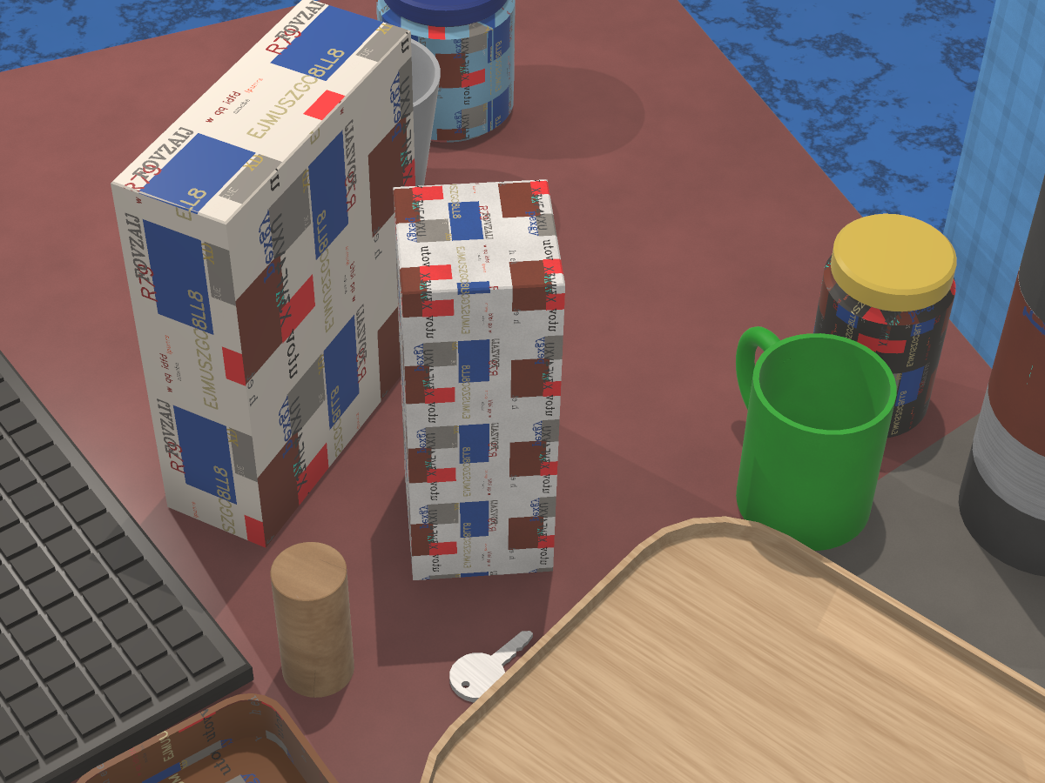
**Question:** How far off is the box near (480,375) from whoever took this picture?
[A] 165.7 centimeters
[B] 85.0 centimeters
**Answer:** [B]

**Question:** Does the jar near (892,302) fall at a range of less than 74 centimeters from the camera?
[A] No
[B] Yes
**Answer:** [A]

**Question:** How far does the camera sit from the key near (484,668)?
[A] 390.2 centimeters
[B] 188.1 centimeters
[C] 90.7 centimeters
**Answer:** [C]

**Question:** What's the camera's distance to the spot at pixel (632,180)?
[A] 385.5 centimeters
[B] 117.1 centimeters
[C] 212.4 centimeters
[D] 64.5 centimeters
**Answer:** [B]

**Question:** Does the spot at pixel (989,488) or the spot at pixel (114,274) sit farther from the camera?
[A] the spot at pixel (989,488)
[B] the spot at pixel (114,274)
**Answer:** [B]

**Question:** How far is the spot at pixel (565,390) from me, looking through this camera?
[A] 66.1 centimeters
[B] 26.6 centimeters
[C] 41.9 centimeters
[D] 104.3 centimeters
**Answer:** [D]

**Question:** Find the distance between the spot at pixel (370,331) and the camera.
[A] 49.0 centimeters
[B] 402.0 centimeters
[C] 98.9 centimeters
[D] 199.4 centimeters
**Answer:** [C]

